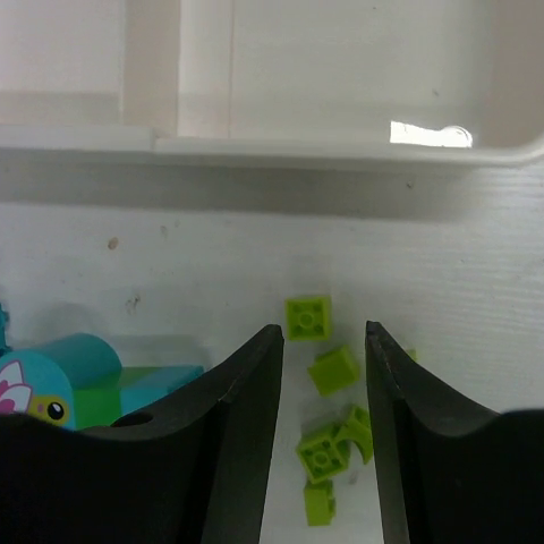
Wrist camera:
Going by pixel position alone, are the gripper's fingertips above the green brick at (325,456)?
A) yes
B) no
A
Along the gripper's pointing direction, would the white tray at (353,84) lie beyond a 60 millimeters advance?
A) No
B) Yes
B
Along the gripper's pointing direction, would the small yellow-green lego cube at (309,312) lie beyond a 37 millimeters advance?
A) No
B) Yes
A
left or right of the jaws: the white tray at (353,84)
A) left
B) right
B
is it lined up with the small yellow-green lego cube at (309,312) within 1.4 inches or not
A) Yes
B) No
A
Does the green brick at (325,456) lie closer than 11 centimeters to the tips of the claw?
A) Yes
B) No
A
